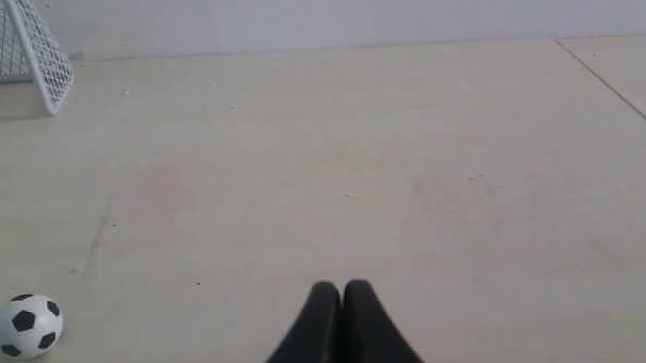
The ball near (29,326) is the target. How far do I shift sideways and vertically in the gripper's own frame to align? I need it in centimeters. It's 17.2 centimeters to the left and 11.0 centimeters down.
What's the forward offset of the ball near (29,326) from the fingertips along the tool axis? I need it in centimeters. That'd be 15.1 centimeters.
